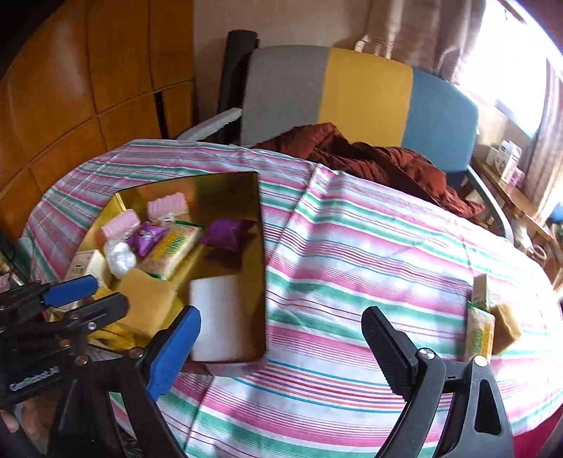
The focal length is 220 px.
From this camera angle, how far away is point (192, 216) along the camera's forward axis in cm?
32.9

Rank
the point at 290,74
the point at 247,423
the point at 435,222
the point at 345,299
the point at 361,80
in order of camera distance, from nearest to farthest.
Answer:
the point at 247,423 → the point at 345,299 → the point at 435,222 → the point at 361,80 → the point at 290,74

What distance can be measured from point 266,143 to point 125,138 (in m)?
0.792

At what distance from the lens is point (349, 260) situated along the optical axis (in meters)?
0.281

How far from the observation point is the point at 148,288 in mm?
185

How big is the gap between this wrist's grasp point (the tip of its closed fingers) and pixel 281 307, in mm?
115

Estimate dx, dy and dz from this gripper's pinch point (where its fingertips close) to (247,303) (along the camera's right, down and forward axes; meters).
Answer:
(-0.034, 0.020, 0.079)

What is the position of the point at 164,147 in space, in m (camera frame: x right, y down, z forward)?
(-0.362, -0.311, 0.551)

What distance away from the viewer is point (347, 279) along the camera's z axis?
26.0cm

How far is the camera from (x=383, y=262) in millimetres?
285

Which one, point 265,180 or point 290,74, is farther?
point 290,74

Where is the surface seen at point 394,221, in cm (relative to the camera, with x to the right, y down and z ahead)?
(20.5, -4.6, 35.0)

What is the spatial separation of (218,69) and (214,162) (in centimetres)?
106.2

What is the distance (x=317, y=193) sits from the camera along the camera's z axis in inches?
15.47

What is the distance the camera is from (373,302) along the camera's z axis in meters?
0.242

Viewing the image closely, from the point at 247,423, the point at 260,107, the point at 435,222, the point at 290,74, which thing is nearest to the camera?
the point at 247,423

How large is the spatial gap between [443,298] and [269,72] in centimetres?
105.9

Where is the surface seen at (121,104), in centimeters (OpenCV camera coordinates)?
(-75.8, -67.8, 64.9)

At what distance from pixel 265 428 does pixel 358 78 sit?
1068 mm

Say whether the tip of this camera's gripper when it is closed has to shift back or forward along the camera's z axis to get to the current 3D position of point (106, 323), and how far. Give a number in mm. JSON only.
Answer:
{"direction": "back", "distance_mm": 30}

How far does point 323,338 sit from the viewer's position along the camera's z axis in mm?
210

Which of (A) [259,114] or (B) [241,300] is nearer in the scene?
(B) [241,300]

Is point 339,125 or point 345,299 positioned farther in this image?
point 339,125

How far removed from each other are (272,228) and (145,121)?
1.097 m

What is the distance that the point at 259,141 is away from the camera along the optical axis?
0.975m

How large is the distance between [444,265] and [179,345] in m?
0.386

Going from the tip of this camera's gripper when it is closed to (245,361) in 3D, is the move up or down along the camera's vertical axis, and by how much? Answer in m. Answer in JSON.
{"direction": "down", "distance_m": 0.051}
